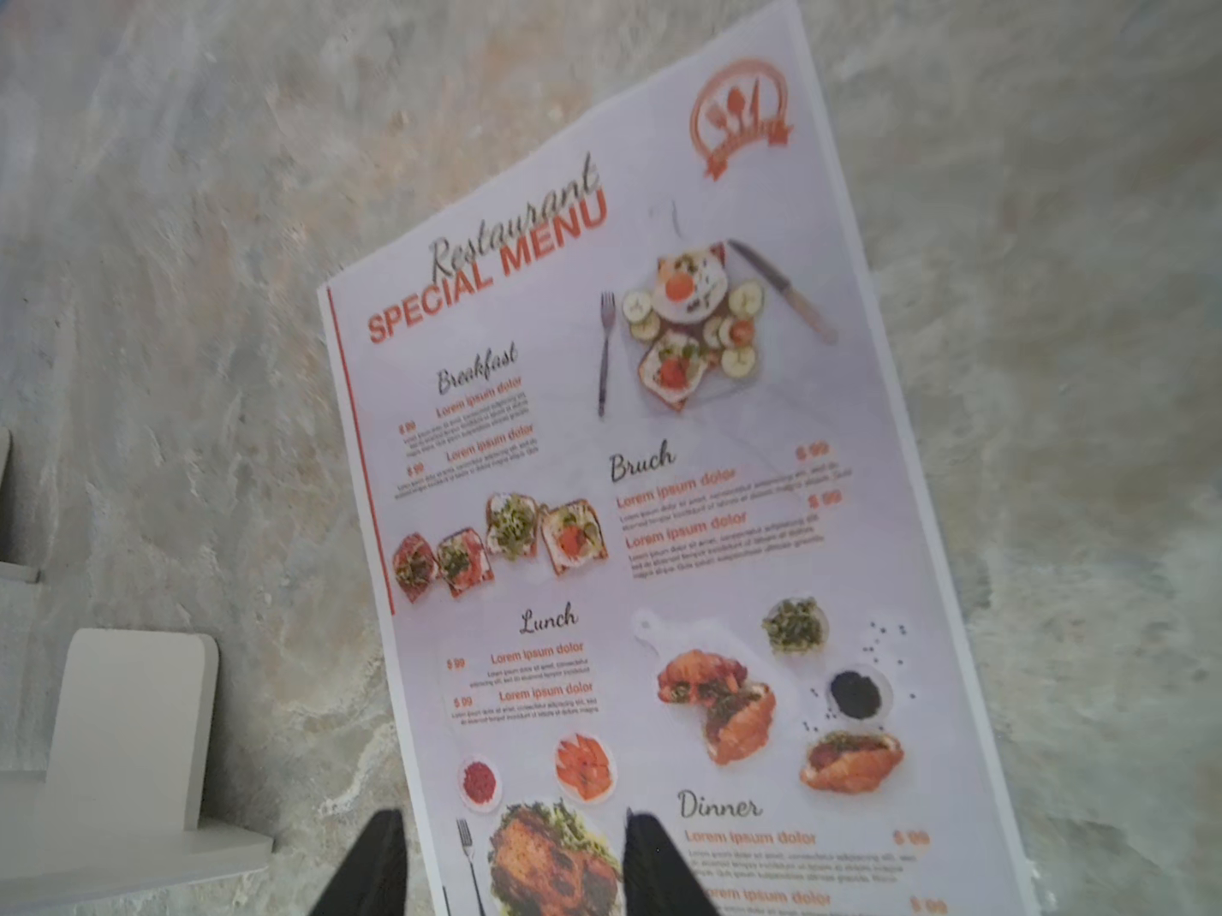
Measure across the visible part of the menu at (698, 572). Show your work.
Physical span ~ 21.4 cm
Edge pixels: (385, 655), (930, 511)
Apparent span = sqrt((930 - 385)**2 + (655 - 511)**2) = 564 px
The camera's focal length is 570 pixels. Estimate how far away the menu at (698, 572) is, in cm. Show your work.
Distance = focal length * physical span / apparent span = 570 * 21.4 / 564 = 21.6 cm
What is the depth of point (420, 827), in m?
0.257
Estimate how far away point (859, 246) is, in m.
0.175
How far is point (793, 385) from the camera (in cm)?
18.4
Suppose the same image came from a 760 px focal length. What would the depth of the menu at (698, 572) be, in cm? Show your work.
Distance = focal length * physical span / apparent span = 760 * 21.4 / 564 = 28.8 cm
